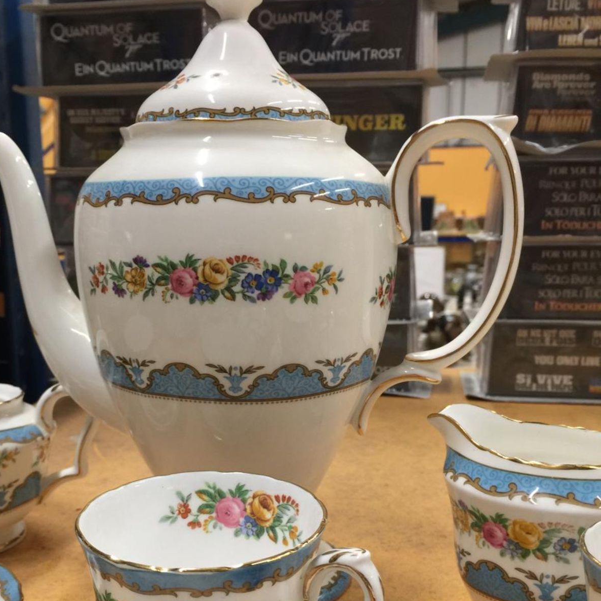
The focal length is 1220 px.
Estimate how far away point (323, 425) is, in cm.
47.9
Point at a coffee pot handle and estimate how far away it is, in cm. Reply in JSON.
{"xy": [508, 243], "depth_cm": 47.4}
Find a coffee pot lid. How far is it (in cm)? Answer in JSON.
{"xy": [232, 63], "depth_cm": 47.0}
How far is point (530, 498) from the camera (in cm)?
43.2
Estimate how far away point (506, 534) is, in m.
0.44
